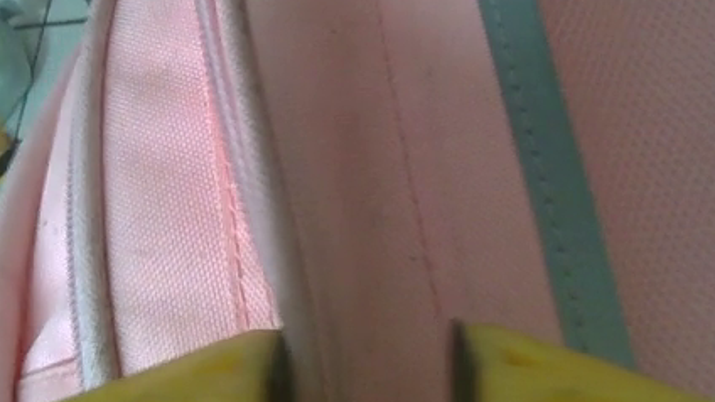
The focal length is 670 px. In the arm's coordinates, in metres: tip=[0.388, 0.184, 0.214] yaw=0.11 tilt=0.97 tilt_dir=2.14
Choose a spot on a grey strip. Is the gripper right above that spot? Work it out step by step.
Grey strip: at (513, 59)
Where the gripper would land: (371, 363)
Error right in the image ≈ 0.019 m
Error up in the image ≈ 0.048 m
Image right, in the arm's axes = (cos(yaw), sin(yaw)) = (cos(0.11), sin(0.11)) = (0.994, 0.110)
Image up, in the arm's axes = (-sin(yaw), cos(yaw)) = (-0.110, 0.994)
Move = error right × image right + error up × image up = 0.019 × (0.994, 0.110) + 0.048 × (-0.110, 0.994) = (0.014, 0.050) m
New position = tip + move = (0.388, 0.184) + (0.014, 0.050) = (0.402, 0.234) m
Distance to move = √(0.014² + 0.050²) = 0.052 m
Lined up (within 0.02 m)? 0.052 ≥ 0.02, so no
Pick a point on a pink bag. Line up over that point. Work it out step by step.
Pink bag: at (695, 43)
Where the gripper would land: (371, 363)
Error right in the image ≈ 0.046 m
Error up in the image ≈ 0.050 m
Image right, in the arm's axes = (cos(yaw), sin(yaw)) = (cos(0.11), sin(0.11)) = (0.994, 0.110)
Image up, in the arm's axes = (-sin(yaw), cos(yaw)) = (-0.110, 0.994)
Move = error right × image right + error up × image up = 0.046 × (0.994, 0.110) + 0.050 × (-0.110, 0.994) = (0.040, 0.055) m
New position = tip + move = (0.388, 0.184) + (0.040, 0.055) = (0.428, 0.239) m
Distance to move = √(0.040² + 0.055²) = 0.068 m
Lined up already (within 0.02 m)? 0.068 ≥ 0.02, so no
